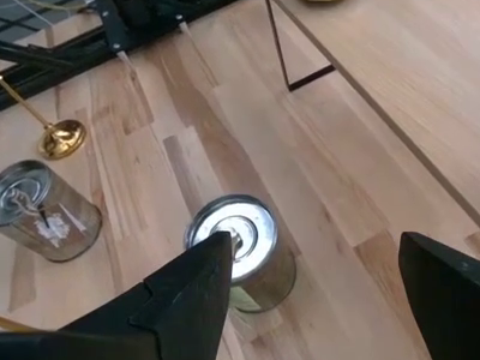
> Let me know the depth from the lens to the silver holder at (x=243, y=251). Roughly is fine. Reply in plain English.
From the viewpoint of this photo, the silver holder at (x=243, y=251) is 30cm away.
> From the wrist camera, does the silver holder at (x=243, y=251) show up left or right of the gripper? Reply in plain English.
For alignment with the silver holder at (x=243, y=251), the direction of travel is left.
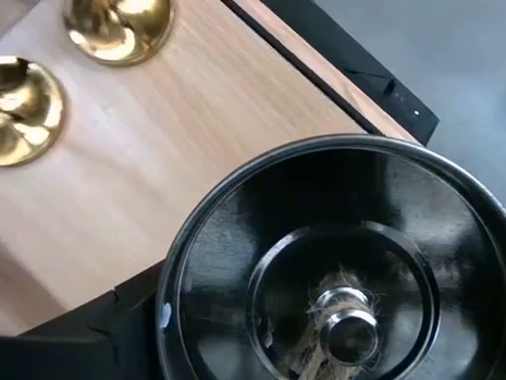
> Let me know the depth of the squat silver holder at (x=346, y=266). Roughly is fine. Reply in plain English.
From the viewpoint of this photo, the squat silver holder at (x=346, y=266) is 7cm away.
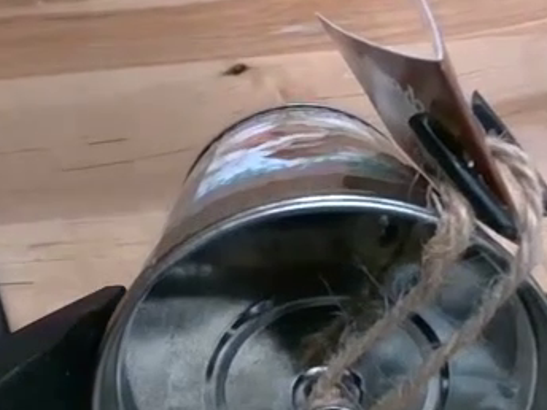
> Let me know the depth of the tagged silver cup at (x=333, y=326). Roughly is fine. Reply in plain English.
From the viewpoint of this photo, the tagged silver cup at (x=333, y=326) is 8cm away.
